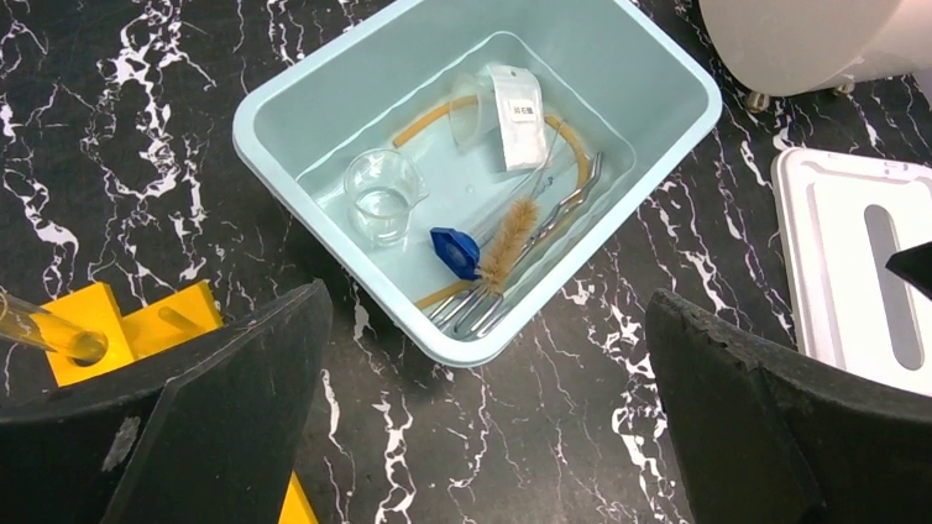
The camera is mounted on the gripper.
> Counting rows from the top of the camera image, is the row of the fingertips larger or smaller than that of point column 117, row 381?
The row number is smaller for the fingertips.
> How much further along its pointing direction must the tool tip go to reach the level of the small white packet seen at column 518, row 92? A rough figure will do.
Roughly 32 centimetres ahead of the tips.
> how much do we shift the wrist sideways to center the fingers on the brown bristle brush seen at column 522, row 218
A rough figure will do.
3 centimetres to the right to line up with the brown bristle brush seen at column 522, row 218.
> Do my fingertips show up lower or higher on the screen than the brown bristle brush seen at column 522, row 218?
In the picture, the fingertips appear lower than the brown bristle brush seen at column 522, row 218.
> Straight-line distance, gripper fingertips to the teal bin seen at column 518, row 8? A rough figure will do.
About 39 centimetres.
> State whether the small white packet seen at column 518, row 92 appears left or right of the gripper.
The small white packet seen at column 518, row 92? right.
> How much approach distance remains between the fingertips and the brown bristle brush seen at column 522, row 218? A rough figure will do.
21 centimetres along the approach axis.
